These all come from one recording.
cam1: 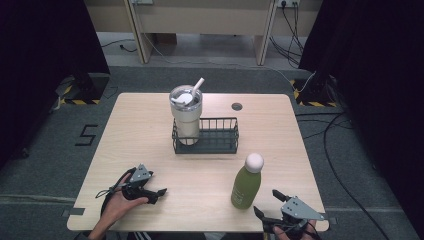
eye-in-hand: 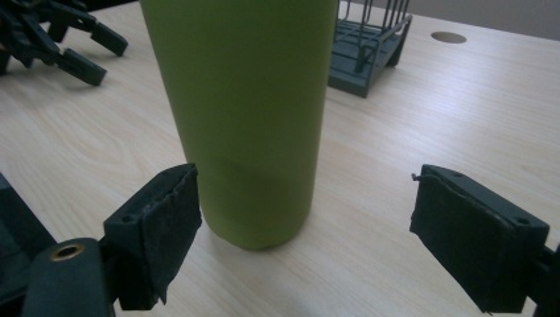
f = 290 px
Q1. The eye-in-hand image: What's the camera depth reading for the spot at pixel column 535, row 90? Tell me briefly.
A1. Roughly 31.1 cm from the viewpoint.

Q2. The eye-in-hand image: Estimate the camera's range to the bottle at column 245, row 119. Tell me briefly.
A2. Maybe 10.9 cm.

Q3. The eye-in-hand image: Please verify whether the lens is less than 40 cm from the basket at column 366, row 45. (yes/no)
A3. yes

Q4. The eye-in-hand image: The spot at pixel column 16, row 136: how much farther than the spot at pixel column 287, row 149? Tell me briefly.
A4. Around 12.6 cm, I think.

